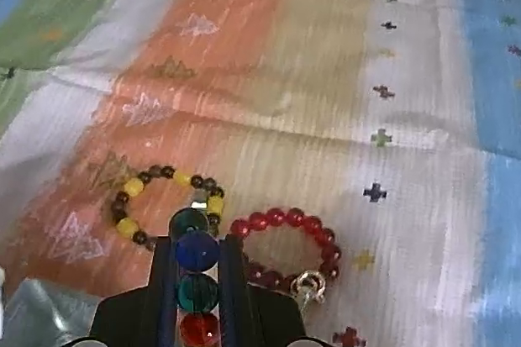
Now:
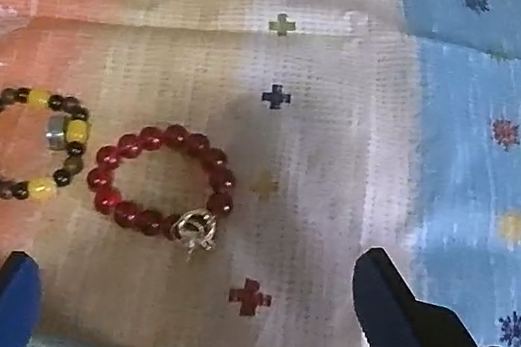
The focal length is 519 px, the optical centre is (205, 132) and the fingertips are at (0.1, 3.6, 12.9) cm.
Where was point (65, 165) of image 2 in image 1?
[204, 230]
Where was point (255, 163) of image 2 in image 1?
[357, 242]
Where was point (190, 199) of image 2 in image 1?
[304, 265]
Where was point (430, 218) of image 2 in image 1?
[490, 292]
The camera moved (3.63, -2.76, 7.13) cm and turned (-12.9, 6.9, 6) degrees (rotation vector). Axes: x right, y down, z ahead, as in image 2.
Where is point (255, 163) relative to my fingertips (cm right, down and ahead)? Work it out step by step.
Match in image 1: (357, 242)
Lens distortion: too large to triangulate
Depth ≈ 26.5 cm
Right of the camera = (x - centre x) · depth / focal length = (255 - 205) · 26.5 / 519 = 2.6 cm
Down from the camera = (y - centre y) · depth / focal length = (163 - 132) · 26.5 / 519 = 1.6 cm
From the fingertips = (right, down, depth) - fingertips = (2.6, 1.6, 26.5) - (0.1, 3.6, 12.9) = (2.5, -2.0, 13.6) cm
Between the fingers? no
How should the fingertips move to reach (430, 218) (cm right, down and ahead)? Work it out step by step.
Match in image 1: (490, 292)
Lens distortion: too large to triangulate
Depth ≈ 24.4 cm
Right of the camera ≈ 11.5 cm
Down from the camera ≈ 4.4 cm
From the fingertips = (right, down, depth) - fingertips = (11.5, 4.4, 24.4) - (0.1, 3.6, 12.9) = (11.4, 0.8, 11.5) cm
Between the fingers? no
